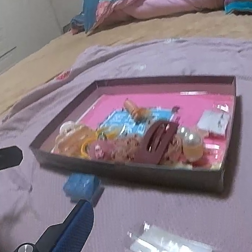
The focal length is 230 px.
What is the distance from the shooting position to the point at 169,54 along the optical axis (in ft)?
1.987

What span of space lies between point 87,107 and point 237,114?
0.999ft

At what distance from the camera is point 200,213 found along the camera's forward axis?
21.1 centimetres

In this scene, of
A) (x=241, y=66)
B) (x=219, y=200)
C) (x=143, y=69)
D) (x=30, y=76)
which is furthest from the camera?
(x=30, y=76)

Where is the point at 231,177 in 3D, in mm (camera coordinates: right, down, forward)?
(121, 59, 234)

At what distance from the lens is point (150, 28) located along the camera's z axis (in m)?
1.056

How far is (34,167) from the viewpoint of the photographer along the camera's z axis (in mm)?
365

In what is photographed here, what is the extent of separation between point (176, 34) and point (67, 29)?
2.122m

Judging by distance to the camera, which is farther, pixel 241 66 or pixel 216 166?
pixel 241 66

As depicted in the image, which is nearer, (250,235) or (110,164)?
(250,235)

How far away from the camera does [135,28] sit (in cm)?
113.1

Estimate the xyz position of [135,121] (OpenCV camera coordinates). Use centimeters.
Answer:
(1.6, -0.8, 37.7)

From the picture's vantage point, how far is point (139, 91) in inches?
18.36

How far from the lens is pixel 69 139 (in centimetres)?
34.6

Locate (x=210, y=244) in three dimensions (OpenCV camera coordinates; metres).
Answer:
(0.075, 0.113, 0.180)

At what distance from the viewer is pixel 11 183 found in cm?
35.0

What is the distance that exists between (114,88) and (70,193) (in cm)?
27.9

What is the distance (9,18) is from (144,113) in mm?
2587

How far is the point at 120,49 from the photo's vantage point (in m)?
0.716

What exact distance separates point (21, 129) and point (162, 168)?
420 mm

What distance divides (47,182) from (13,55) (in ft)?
8.139

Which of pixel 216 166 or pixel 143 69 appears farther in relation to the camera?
pixel 143 69

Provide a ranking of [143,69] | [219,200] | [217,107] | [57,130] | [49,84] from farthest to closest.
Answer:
[49,84]
[143,69]
[57,130]
[217,107]
[219,200]
